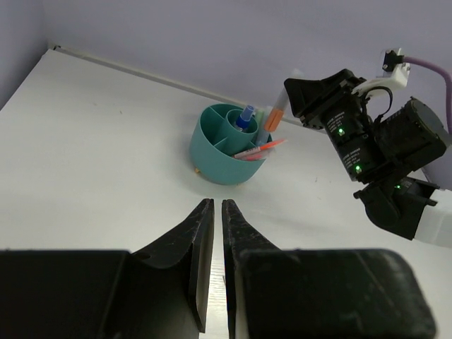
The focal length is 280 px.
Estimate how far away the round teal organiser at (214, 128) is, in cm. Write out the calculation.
Actual span ≈ 15.9 cm
Opposite edges: (216, 105), (233, 184)
Span in the image = √((233 − 216)² + (184 − 105)²) = 81 px
Depth = focal length × actual span / span in the image = 280 × 15.9 / 81 = 55.0 cm
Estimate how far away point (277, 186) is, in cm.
60.7
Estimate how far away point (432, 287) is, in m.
0.601
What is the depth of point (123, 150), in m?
0.509
